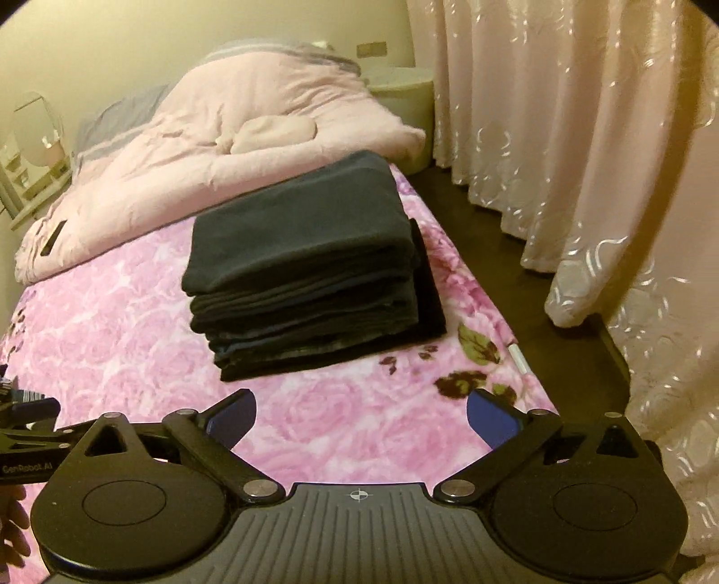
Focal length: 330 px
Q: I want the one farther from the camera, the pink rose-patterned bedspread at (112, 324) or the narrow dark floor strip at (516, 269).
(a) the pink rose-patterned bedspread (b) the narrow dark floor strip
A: b
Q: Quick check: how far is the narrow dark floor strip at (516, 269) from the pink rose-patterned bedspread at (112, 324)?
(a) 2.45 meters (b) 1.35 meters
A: b
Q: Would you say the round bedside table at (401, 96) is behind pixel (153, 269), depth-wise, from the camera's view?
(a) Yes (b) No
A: a
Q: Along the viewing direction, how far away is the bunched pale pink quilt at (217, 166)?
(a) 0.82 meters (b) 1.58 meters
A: a
